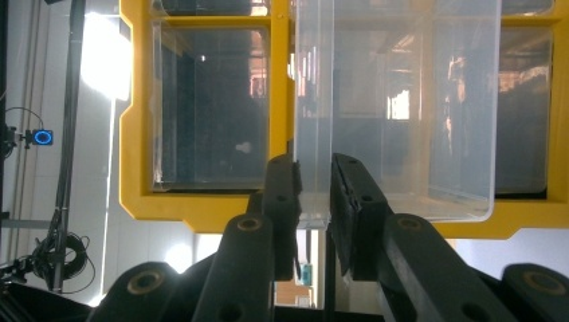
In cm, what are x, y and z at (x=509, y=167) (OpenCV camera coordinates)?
(15.8, 0.4, 20.4)

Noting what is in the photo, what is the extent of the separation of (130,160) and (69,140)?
2.100 meters

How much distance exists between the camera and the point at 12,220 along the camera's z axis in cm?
182.1

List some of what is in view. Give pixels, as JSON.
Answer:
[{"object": "clear plastic drawer", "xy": [395, 101]}]

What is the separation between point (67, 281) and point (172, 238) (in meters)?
0.705

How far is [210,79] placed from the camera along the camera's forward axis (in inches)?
8.06

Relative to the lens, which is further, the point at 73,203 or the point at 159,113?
the point at 73,203

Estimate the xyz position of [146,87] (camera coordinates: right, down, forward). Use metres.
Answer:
(-0.092, -0.049, 0.193)

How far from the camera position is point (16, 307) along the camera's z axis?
117.3 centimetres

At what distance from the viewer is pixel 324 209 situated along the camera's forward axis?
0.337 feet

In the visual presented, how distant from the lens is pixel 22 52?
1962 millimetres

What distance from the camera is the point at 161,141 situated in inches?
7.93

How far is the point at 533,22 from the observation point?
0.192 meters

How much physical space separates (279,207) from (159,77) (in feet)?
0.540

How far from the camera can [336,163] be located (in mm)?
103

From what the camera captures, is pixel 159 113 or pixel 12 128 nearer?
pixel 159 113

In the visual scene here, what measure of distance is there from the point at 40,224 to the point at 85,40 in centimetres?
120.5

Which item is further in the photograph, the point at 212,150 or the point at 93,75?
the point at 93,75
